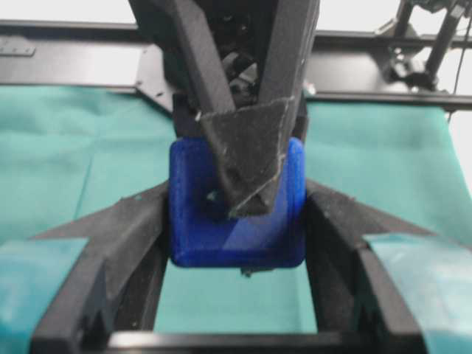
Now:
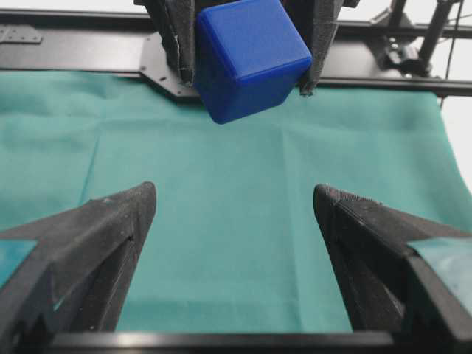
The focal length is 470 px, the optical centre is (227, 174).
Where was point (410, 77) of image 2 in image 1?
[416, 90]
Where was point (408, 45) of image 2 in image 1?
[415, 57]
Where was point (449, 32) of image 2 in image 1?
[458, 43]
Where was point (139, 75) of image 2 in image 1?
[135, 90]
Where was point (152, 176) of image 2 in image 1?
hidden
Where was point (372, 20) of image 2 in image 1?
[377, 30]
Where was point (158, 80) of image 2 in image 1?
[155, 95]
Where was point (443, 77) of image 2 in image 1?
[451, 91]
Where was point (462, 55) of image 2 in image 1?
[469, 67]
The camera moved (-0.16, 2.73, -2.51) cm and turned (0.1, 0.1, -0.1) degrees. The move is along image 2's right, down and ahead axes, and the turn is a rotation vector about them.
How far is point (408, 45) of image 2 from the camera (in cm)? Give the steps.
In image 1: (415, 57)
Lens distortion: small
Without the rotation = (415, 57) rotated by (-0.1, -0.1, 0.1) degrees = (414, 58)
Parallax in y = 58 − 45 = 13 px
Pixels from centre = 58 − 174 = -116 px
Depth = (focal length × move down − pixels from centre × move ahead) / parallax = (470 × 2.73 − (-116) × (-2.51)) / 13 = (1283.1 − 291.16) / 13 = 991.94 / 13 = 76.3 cm
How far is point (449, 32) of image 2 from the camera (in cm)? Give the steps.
In image 1: (458, 43)
Lens distortion: small
Without the rotation = (458, 43) rotated by (-0.1, -0.1, 0.1) degrees = (457, 44)
Parallax in y = 44 − 32 = 12 px
Pixels from centre = 44 − 174 = -130 px
Depth = (focal length × move down − pixels from centre × move ahead) / parallax = (470 × 2.73 − (-130) × (-2.51)) / 12 = (1283.1 − 326.3) / 12 = 956.8 / 12 = 79.7 cm
